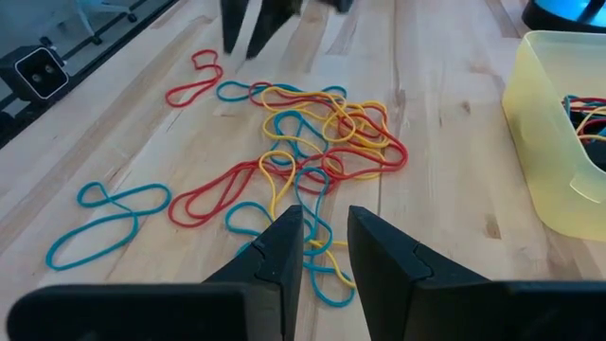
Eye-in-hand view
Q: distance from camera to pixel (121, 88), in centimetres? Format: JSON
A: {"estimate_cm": 36.3}
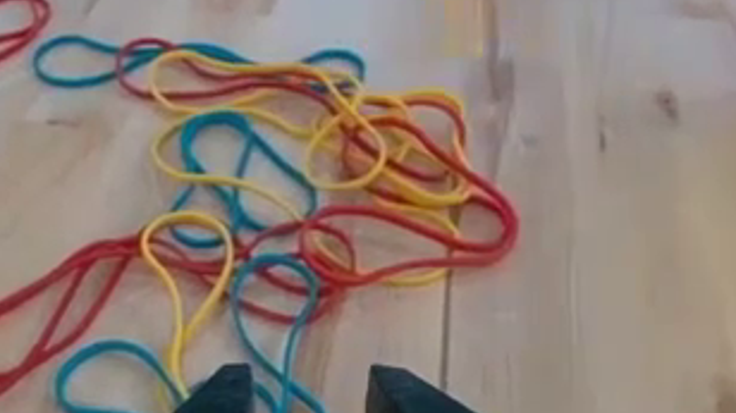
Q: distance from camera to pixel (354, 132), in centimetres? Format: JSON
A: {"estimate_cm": 31.4}
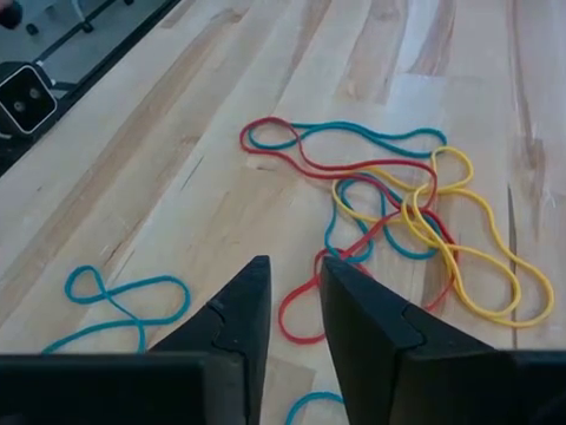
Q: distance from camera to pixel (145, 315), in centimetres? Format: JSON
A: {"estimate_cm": 21.1}
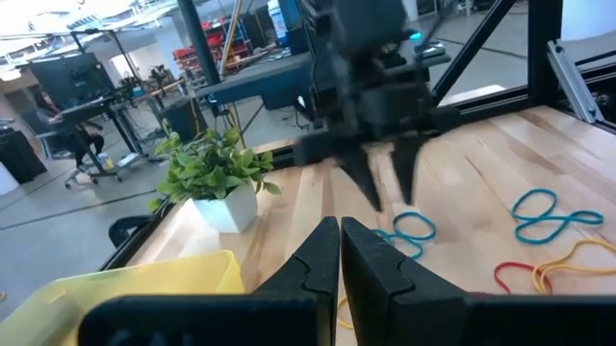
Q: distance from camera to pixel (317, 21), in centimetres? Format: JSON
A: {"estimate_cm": 32.4}
